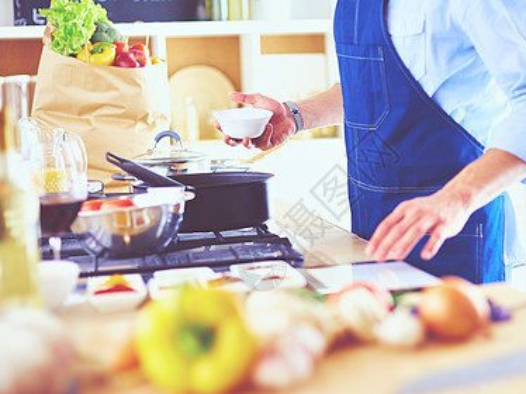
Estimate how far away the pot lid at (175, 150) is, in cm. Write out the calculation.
Edge pixels: (134, 160), (207, 156)
True span ≈ 19.4 cm
Span in the image = sqrt((207 - 134)^2 + (160 - 156)^2) = 73 px
Focal length ≈ 810 px
Distance = focal length * true span / span in the image = 810 * 19.4 / 73 = 215.3 cm
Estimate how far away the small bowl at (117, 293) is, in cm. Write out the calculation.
Edge pixels: (87, 296), (147, 291)
True span ≈ 7.5 cm
Span in the image = sqrt((147 - 87)^2 + (296 - 291)^2) = 60 px
Distance = focal length * true span / span in the image = 810 * 7.5 / 60 = 101.2 cm
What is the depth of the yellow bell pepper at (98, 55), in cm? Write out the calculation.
Edge pixels: (77, 53), (115, 58)
True span ≈ 12.3 cm
Span in the image = sqrt((115 - 77)^2 + (58 - 53)^2) = 38 px
Distance = focal length * true span / span in the image = 810 * 12.3 / 38 = 262.2 cm
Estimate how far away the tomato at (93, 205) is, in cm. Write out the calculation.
Edge pixels: (80, 210), (104, 200)
True span ≈ 4.1 cm
Span in the image = sqrt((104 - 80)^2 + (210 - 200)^2) = 26 px
Distance = focal length * true span / span in the image = 810 * 4.1 / 26 = 127.7 cm
